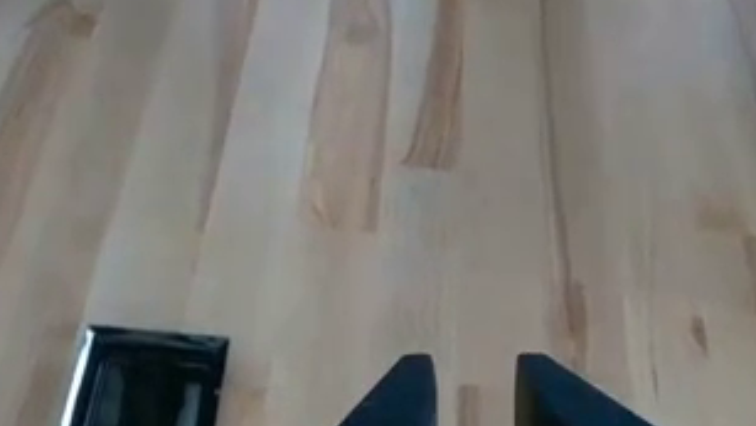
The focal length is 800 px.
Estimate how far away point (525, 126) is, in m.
0.479
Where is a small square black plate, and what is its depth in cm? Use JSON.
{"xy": [139, 417], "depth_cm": 33.8}
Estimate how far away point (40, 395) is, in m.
0.346
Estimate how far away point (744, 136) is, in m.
0.502
